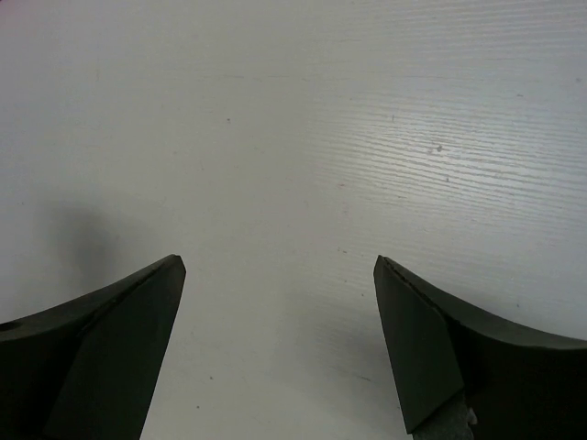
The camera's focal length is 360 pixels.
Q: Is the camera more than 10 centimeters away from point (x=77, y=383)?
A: no
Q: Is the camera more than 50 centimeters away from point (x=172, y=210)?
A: no
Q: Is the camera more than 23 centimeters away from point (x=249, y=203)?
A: yes
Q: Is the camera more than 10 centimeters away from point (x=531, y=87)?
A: yes
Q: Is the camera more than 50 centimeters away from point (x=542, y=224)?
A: no
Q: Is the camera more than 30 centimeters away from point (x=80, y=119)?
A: yes
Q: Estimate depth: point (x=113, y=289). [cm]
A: 10.3
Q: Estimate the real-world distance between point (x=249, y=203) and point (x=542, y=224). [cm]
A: 22.0
